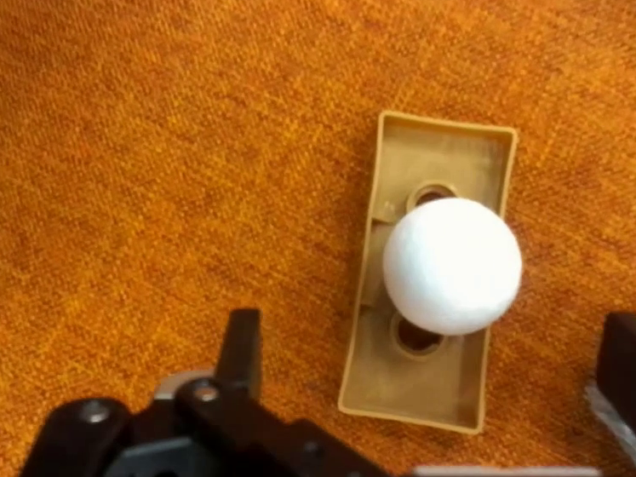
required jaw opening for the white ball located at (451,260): 3.5 cm
